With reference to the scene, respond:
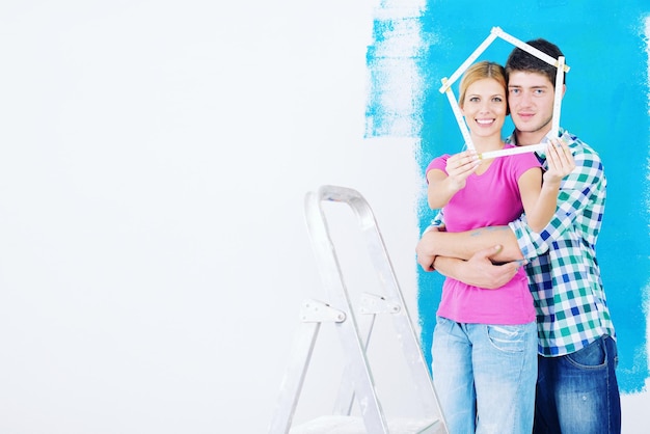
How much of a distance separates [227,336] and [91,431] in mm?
604

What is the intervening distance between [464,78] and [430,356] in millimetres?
1010

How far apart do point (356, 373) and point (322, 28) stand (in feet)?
5.28

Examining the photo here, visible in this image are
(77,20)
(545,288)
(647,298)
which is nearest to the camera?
(545,288)

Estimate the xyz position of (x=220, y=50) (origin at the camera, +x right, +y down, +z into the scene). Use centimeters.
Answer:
(-37, -59, 265)

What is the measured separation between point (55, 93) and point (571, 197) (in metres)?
1.89

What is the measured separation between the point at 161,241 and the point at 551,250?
1410mm

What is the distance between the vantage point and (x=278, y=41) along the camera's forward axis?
2611mm

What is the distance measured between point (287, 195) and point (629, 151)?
1.11 meters

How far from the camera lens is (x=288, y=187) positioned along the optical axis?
257 centimetres

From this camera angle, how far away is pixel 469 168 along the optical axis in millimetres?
1601

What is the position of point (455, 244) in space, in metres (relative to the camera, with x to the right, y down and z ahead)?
(0.30, 0.06, 1.70)

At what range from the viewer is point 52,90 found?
2725 millimetres

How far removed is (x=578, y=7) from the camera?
2.38 metres

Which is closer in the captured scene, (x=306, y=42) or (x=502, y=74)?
(x=502, y=74)

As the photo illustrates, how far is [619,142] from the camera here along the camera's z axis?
7.64 ft

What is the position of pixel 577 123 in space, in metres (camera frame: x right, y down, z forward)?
(0.79, -0.30, 2.36)

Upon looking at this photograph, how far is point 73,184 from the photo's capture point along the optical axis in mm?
2697

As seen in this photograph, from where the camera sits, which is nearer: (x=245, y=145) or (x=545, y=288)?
(x=545, y=288)

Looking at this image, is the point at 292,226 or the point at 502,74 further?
the point at 292,226

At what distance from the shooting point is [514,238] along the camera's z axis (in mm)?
1638

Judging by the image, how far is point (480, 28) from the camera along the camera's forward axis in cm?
244

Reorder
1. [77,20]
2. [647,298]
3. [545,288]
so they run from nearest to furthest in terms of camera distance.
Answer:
[545,288], [647,298], [77,20]
